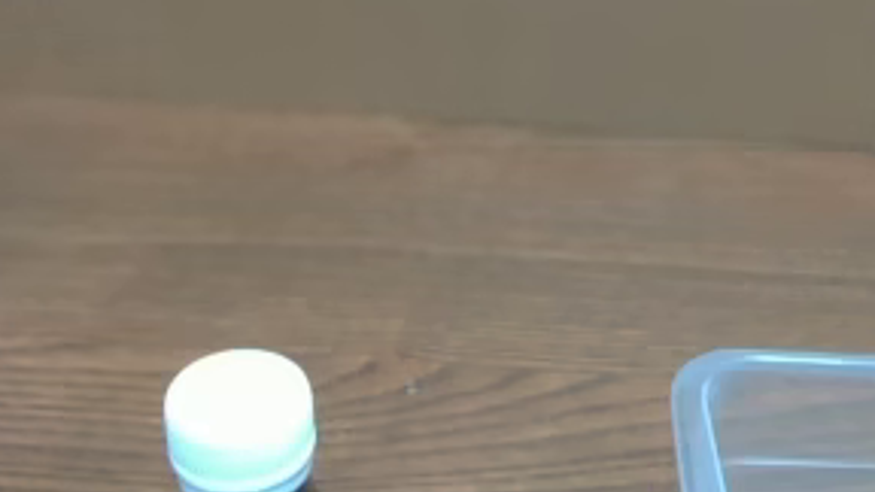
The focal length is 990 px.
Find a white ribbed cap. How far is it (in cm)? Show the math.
Pixel: (241, 393)
Opposite edges: (168, 431), (314, 431)
Size in the image = 314 - 168 = 146 px
True size ~ 2.8 cm
Depth = focal length * true size / size in the image = 990 * 2.8 / 146 = 19.0 cm
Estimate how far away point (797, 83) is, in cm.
60.4
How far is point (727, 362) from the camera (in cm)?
24.6
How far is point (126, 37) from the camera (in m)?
0.585
